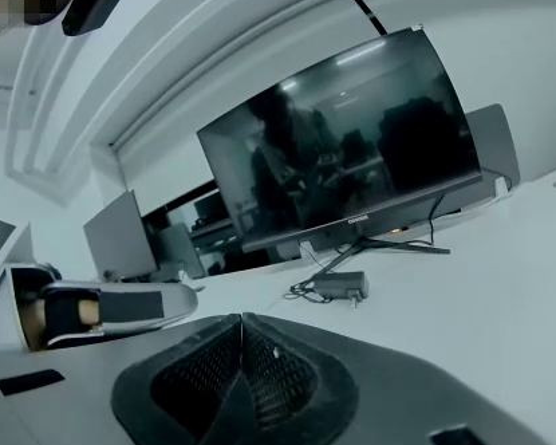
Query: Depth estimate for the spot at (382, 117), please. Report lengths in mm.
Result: approximately 378 millimeters
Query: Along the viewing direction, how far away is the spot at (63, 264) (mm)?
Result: approximately 1104 millimeters
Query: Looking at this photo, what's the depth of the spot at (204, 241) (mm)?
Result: approximately 1140 millimeters
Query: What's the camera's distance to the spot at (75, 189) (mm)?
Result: approximately 1081 millimeters
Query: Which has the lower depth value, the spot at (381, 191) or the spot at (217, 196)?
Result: the spot at (381, 191)
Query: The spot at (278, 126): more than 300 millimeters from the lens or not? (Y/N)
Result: Y
